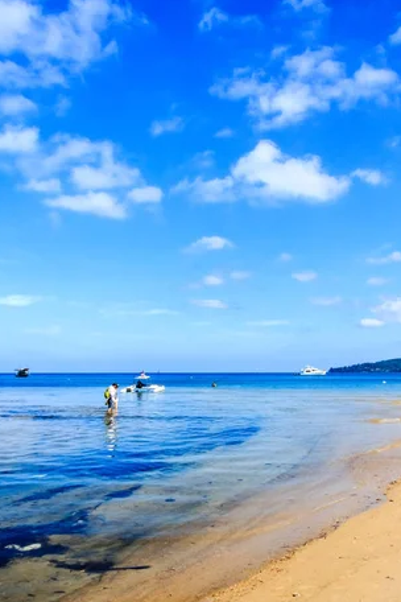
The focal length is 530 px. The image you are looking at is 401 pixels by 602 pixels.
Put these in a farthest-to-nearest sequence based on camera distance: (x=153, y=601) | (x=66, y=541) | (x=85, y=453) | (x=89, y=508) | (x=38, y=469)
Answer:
(x=85, y=453) → (x=38, y=469) → (x=89, y=508) → (x=66, y=541) → (x=153, y=601)

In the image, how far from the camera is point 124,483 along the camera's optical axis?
17652mm

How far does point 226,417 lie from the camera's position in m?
43.9

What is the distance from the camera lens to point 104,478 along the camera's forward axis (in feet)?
60.9

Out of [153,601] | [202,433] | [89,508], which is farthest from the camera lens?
[202,433]

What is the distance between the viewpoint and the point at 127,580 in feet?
31.0

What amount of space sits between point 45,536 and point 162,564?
3.25 m

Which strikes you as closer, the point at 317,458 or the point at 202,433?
the point at 317,458

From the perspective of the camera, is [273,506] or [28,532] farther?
[273,506]

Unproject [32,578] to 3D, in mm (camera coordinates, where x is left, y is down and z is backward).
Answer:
(3027, 5034, -9503)

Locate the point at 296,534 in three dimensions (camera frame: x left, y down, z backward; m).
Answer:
(-2.17, 5.32, -11.89)

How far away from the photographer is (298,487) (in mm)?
16768

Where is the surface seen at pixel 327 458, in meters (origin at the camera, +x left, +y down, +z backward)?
(-5.44, 6.81, -22.36)

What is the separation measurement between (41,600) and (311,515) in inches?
288

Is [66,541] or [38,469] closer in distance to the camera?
[66,541]

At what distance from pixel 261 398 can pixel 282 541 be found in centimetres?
6574

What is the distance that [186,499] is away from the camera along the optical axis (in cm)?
1543

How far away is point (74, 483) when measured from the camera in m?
17.7

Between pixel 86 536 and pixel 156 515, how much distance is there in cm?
231

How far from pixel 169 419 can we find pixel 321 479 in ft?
82.9

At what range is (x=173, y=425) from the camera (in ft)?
121

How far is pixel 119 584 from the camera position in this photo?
9.28 m

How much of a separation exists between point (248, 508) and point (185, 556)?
156 inches
